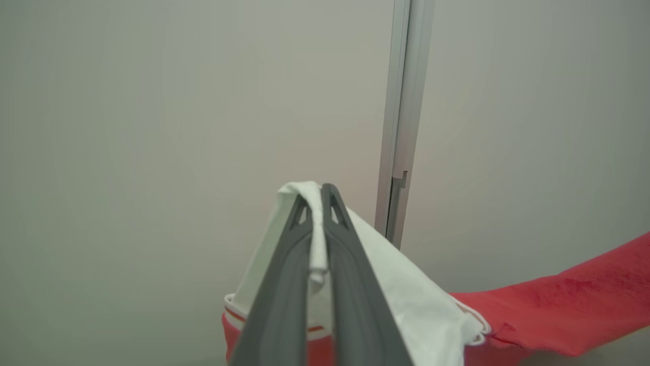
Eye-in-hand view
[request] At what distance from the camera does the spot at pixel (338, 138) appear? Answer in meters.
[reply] Estimated at 0.413 meters.
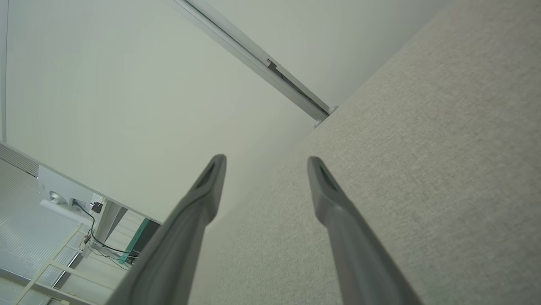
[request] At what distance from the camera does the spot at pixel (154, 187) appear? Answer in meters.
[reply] Estimated at 0.980 meters.
